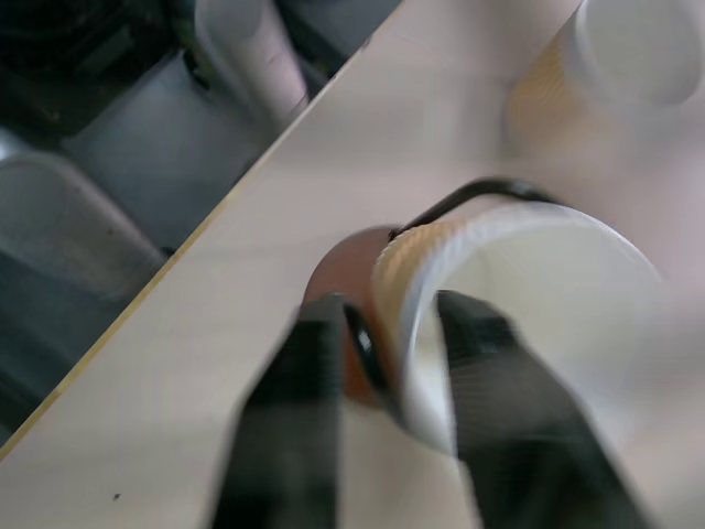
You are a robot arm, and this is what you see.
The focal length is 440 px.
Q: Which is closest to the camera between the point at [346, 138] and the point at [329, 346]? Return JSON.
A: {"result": "point at [329, 346]"}
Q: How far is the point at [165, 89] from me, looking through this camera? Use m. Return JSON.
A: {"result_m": 0.852}
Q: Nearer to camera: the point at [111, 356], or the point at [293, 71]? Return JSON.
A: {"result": "point at [111, 356]"}
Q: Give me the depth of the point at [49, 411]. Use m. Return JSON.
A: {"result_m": 0.216}
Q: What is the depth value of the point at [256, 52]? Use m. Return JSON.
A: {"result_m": 0.448}
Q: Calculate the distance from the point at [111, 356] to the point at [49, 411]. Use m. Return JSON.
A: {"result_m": 0.039}
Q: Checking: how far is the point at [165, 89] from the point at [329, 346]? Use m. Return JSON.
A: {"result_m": 0.928}
